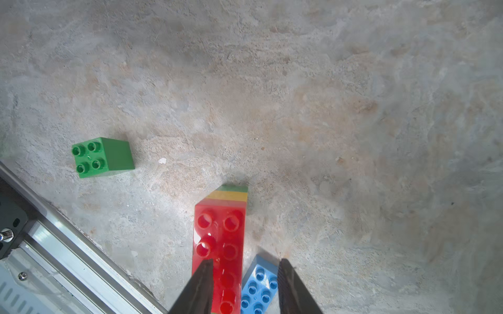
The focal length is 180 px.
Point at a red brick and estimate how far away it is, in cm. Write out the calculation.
Pixel: (219, 244)
Edges: (192, 255), (242, 258)
Span in pixels = √((242 − 192)² + (258 − 255)²) = 50 px
Physical span ≈ 3.3 cm
Depth = focal length × physical span / span in pixels = 180 × 3.3 / 50 = 11.9 cm
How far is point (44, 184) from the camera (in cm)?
21.8
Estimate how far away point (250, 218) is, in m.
0.205
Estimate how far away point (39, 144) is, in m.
0.217
